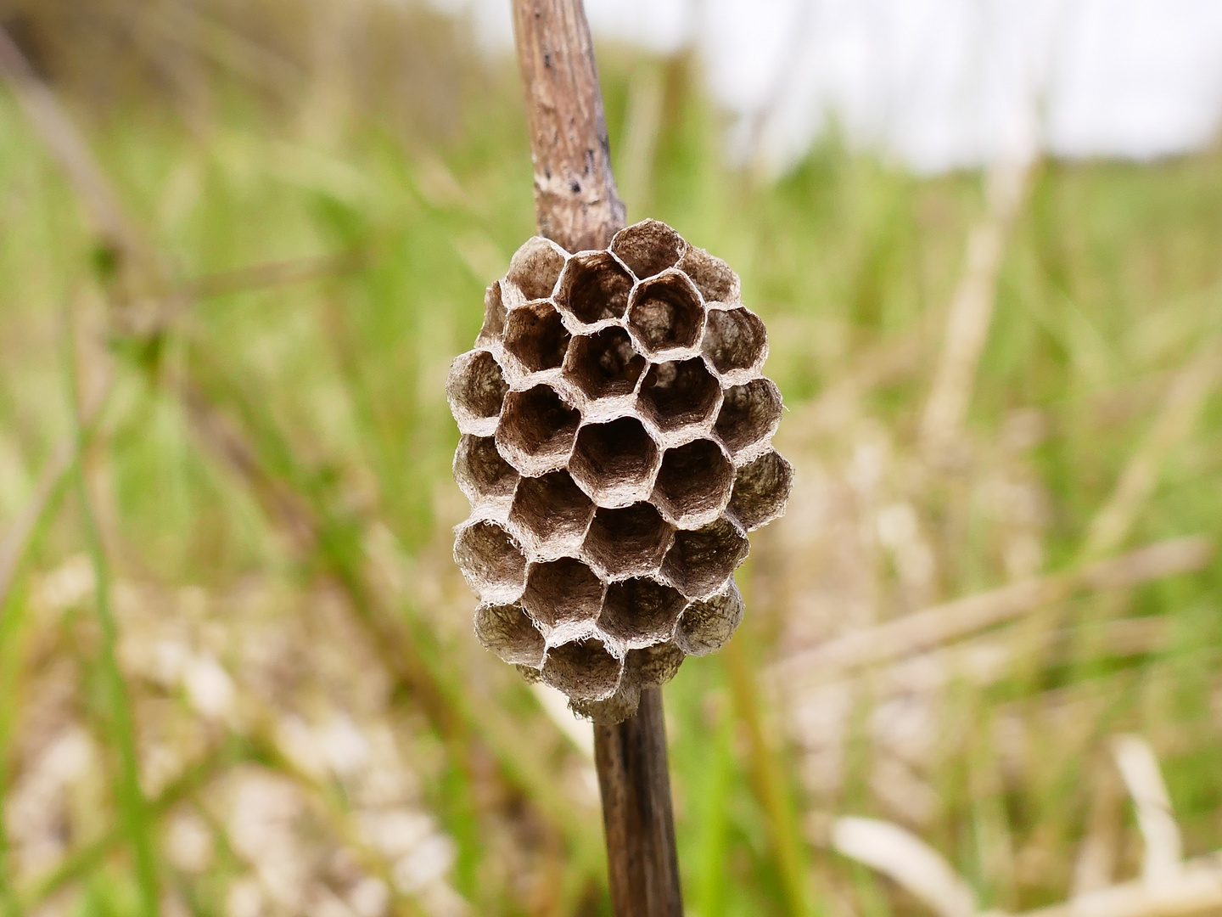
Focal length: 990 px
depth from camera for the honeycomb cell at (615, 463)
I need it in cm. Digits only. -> 6.3
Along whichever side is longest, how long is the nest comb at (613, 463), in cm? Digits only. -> 2.9
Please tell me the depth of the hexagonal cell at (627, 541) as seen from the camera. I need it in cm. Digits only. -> 6.1
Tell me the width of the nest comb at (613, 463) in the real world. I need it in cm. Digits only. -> 2.0
